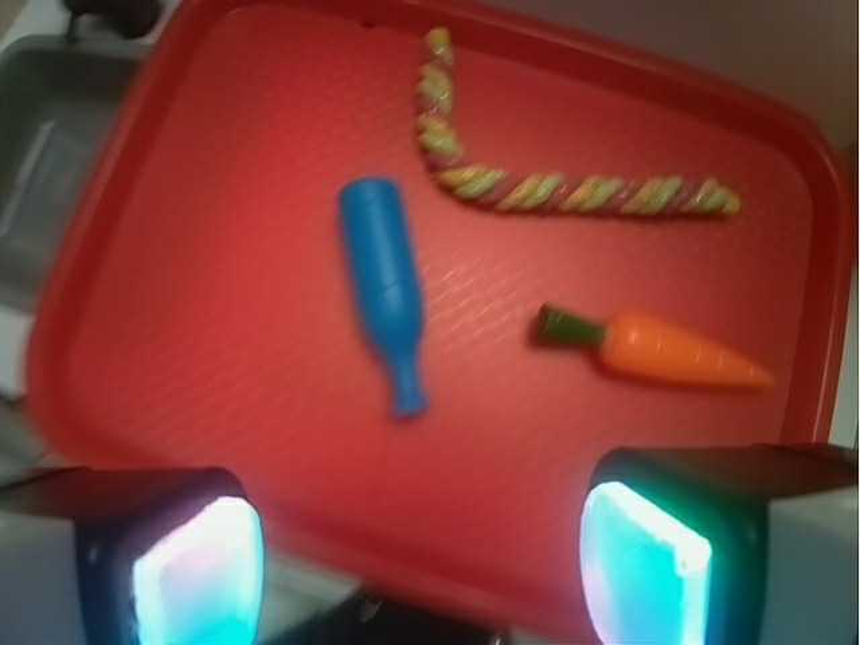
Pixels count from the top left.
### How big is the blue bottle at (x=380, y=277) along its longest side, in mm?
109 mm

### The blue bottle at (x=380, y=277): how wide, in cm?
3.0 cm

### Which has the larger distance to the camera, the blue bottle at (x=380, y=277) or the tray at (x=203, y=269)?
the tray

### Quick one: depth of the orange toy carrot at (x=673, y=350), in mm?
208 mm

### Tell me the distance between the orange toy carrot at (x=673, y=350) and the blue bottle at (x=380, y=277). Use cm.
14.4 cm

